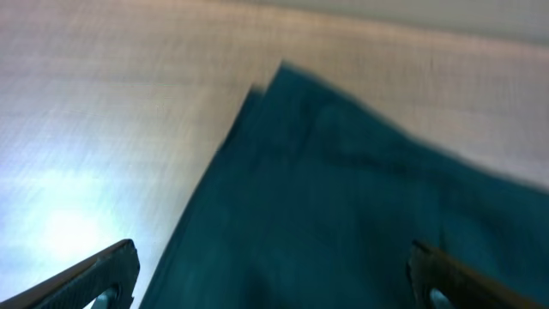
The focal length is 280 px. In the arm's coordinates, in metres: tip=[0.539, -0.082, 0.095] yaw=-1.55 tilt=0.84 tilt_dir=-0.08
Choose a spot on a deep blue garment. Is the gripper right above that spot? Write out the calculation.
Deep blue garment: pixel (322, 190)
Spot straight below the gripper: (254, 259)
Offset right in the image ≈ 0.050 m
Offset up in the image ≈ 0.051 m
Image right, in the arm's axes = (cos(yaw), sin(yaw)) = (cos(-1.55), sin(-1.55)) = (0.021, -1.000)
Image up, in the arm's axes = (-sin(yaw), cos(yaw)) = (1.000, 0.021)
Move = offset right * image right + offset up * image up = 0.050 * (0.021, -1.000) + 0.051 * (1.000, 0.021) = (0.052, -0.049) m
Target = tip + move = (0.539, -0.082) + (0.052, -0.049) = (0.591, -0.131) m
Length of the move = sqrt(0.052^2 + (-0.049)^2) = 0.071 m
Lined up (within 0.02 m)? 0.071 >= 0.02, so no
